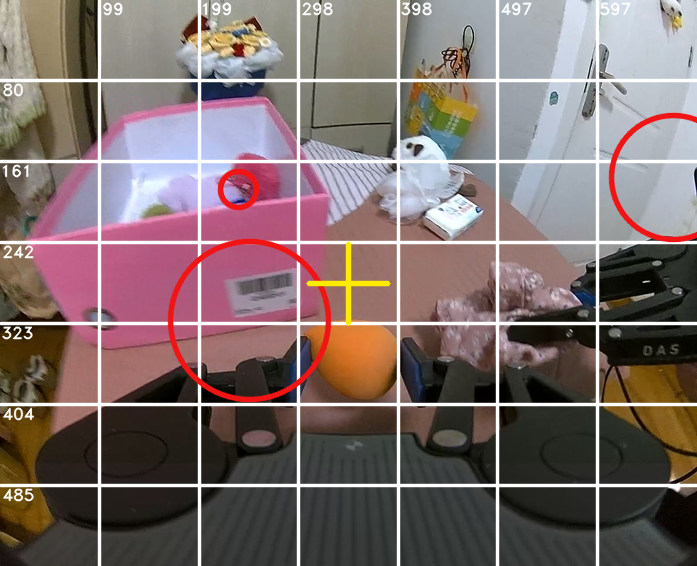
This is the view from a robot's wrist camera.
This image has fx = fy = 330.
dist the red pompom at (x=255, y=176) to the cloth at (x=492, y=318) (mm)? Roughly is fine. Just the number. 268
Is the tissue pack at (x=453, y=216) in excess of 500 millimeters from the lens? no
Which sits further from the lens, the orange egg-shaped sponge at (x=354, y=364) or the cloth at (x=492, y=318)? cloth
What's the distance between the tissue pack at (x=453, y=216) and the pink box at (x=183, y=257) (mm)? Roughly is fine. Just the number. 296
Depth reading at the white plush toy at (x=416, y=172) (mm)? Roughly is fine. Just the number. 351
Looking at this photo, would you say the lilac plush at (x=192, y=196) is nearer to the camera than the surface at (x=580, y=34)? yes
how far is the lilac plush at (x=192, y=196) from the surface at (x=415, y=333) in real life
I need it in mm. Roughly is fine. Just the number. 264
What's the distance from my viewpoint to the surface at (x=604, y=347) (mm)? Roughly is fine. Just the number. 123
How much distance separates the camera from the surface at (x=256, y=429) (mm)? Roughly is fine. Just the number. 63
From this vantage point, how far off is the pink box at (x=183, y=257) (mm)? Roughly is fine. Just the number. 173
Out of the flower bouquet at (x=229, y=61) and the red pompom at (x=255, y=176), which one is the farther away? flower bouquet
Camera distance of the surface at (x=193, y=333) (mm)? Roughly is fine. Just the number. 218
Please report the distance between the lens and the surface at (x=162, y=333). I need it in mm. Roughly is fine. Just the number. 207
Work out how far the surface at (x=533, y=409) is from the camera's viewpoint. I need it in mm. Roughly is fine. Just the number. 64
